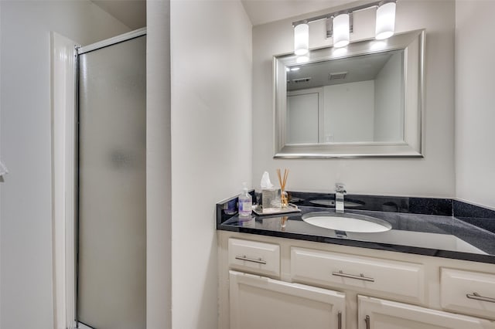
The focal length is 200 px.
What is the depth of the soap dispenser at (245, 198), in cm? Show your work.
Opposite edges: (245, 182), (245, 217)
True span ≈ 18.6 cm
Span in the image = 217 − 182 = 35 px
Depth = focal length × true span ÷ span in the image = 200 × 18.6 ÷ 35 = 106.3 cm
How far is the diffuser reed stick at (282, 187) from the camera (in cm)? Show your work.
Opposite edges: (284, 168), (284, 206)
True span ≈ 23.7 cm
Span in the image = 206 − 168 = 38 px
Depth = focal length × true span ÷ span in the image = 200 × 23.7 ÷ 38 = 124.7 cm
